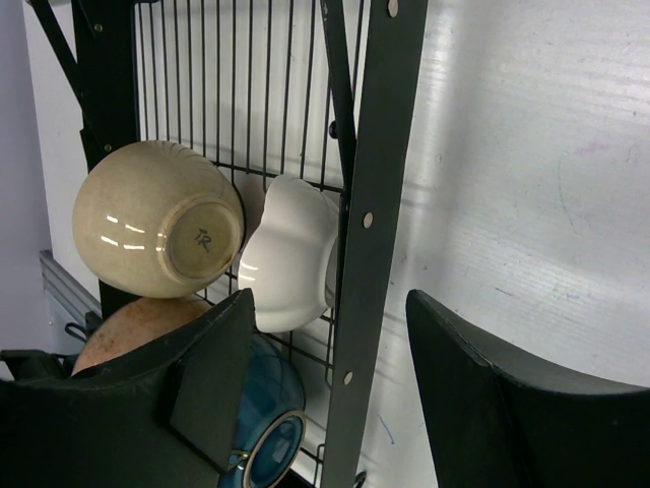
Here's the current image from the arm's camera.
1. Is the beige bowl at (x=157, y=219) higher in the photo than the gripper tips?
Yes
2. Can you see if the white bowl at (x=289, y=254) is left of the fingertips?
Yes
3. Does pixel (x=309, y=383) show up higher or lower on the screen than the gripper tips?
Lower
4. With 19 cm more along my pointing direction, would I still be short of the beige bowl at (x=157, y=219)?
No
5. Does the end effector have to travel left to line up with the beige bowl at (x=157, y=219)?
Yes
